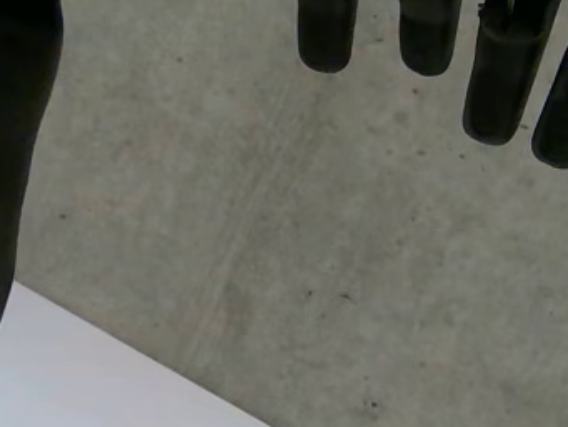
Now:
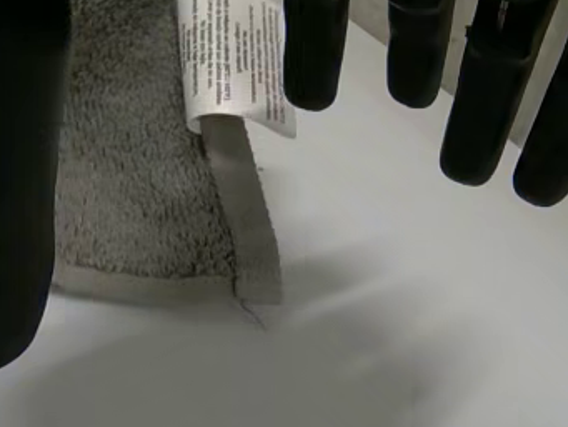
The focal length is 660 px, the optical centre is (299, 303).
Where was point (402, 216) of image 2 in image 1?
out of view
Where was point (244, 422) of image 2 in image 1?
out of view
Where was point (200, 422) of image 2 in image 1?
out of view
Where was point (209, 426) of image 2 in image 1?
out of view
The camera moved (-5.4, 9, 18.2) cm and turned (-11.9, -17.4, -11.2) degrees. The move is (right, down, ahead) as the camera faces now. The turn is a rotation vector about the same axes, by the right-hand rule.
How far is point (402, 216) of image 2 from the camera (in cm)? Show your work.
Match in image 1: out of view, so can't triangulate
Depth ≈ 32.0 cm
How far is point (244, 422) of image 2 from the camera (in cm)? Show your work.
Match in image 1: out of view, so can't triangulate
Depth ≈ 18.5 cm
